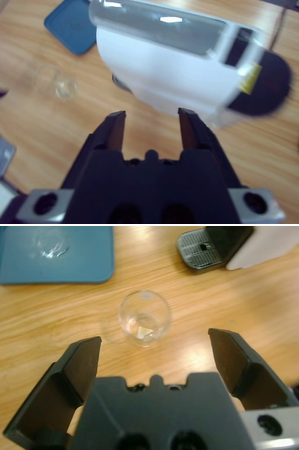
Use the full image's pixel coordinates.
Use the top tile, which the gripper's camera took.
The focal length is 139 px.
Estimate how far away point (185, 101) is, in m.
0.21
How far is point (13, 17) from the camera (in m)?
0.52
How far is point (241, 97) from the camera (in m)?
0.18
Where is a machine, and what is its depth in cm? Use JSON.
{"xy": [177, 70], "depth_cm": 16.3}
